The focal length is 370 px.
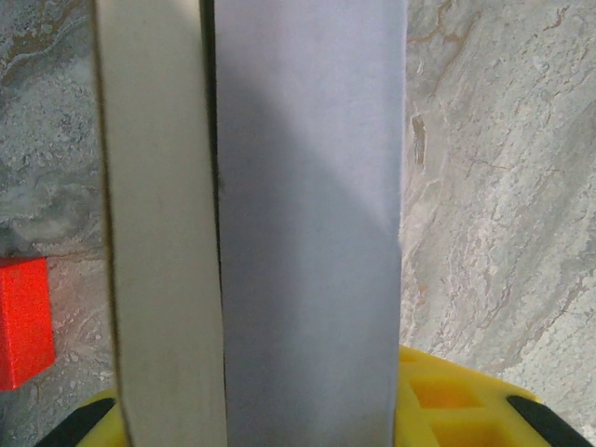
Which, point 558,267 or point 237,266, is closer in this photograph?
point 237,266

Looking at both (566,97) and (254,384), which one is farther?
(566,97)

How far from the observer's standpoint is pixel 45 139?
19.2cm

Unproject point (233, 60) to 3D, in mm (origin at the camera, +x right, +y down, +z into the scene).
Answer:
(-10, -24, 52)

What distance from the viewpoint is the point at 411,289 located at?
194 millimetres

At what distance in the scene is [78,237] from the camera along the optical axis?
196 mm

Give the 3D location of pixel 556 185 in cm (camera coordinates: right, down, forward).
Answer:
(13.2, -2.0, 18.8)

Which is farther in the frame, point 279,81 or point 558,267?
point 558,267

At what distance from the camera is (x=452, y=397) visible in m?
0.07

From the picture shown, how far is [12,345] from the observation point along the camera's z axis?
17.2cm

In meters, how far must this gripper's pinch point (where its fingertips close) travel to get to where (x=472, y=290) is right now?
0.13

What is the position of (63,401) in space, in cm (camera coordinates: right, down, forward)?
(-13.5, 10.0, 20.4)

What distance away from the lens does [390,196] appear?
0.179 ft

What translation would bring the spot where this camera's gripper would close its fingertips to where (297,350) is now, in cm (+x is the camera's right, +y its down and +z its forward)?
(-0.2, -1.5, -3.6)

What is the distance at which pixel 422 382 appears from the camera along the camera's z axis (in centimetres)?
6.9

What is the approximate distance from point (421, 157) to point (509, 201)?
52mm

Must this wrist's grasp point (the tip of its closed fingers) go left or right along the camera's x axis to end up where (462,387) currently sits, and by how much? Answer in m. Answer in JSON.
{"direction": "right", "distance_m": 0.028}

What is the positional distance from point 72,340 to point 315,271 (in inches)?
7.98

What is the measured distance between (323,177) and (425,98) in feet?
0.51

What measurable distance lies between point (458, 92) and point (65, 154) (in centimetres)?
20.8

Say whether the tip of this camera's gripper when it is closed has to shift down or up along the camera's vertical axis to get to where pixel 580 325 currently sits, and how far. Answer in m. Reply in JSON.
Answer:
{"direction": "down", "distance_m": 0.019}

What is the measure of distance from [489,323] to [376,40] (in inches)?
7.33

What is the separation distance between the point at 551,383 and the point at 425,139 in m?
0.15

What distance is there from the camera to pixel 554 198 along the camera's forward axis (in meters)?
0.19

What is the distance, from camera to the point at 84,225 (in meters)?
0.20
